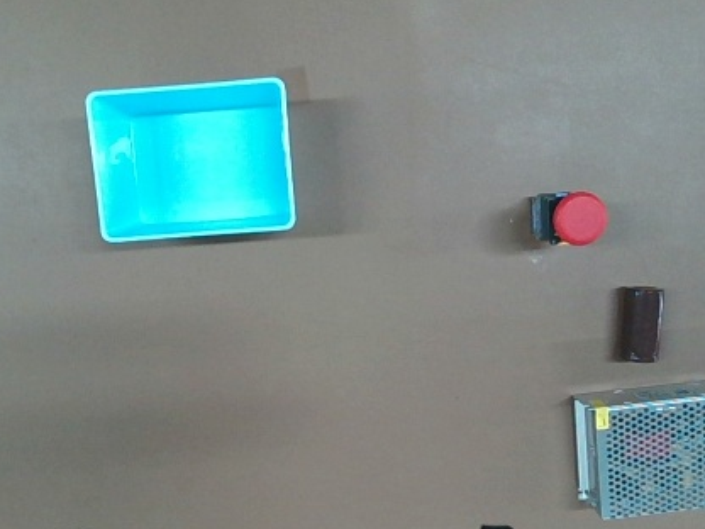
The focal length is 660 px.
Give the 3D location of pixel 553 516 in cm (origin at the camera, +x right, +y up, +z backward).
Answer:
(18.1, -22.7, -58.6)

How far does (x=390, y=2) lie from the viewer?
538 mm

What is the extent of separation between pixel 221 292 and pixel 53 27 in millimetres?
254

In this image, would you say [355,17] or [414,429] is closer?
[355,17]

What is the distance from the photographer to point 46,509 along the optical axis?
0.57 metres

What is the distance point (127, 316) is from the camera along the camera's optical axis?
556 mm

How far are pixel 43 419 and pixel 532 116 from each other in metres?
0.49

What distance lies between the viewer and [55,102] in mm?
537

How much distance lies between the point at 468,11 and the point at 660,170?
20.7 cm

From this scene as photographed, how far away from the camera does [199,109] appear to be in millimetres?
532

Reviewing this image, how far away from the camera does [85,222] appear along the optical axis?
1.796 ft

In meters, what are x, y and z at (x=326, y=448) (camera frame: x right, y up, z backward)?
(-0.024, -0.163, -0.573)

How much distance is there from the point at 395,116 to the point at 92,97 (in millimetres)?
235

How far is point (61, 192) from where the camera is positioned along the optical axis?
544mm

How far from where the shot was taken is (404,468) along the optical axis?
22.73 inches

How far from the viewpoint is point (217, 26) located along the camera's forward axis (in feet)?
1.76

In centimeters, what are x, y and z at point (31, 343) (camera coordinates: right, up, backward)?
(-27.9, -6.8, -55.6)

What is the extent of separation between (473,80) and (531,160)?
81 millimetres

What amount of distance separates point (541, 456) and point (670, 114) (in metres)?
0.31

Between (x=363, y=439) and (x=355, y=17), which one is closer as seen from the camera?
(x=355, y=17)

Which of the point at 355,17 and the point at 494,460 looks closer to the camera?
the point at 355,17
